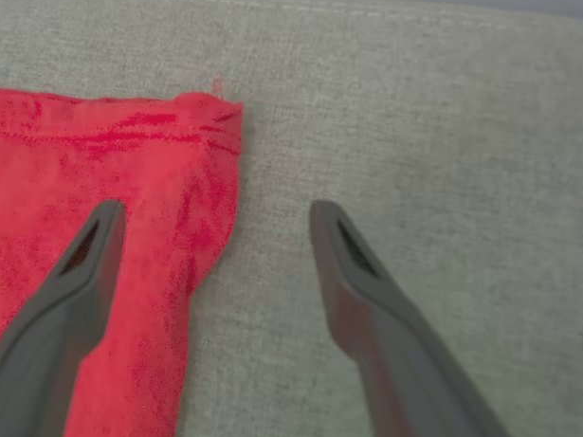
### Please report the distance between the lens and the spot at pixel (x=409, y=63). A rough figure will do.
That's 173 millimeters.

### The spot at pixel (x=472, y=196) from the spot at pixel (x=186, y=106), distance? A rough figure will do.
Looks like 100 millimeters.

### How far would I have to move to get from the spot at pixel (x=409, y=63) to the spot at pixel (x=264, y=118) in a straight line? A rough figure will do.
Just about 56 millimeters.

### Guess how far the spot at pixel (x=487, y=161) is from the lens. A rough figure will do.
Depth: 164 millimeters.

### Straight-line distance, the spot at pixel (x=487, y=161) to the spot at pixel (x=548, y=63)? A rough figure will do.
Around 45 millimeters, point to point.

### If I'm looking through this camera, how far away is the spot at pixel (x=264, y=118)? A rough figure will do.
166 millimeters from the camera.

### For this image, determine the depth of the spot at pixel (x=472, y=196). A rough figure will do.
161 millimeters from the camera.

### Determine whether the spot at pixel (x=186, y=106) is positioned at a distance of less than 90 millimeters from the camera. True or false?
false

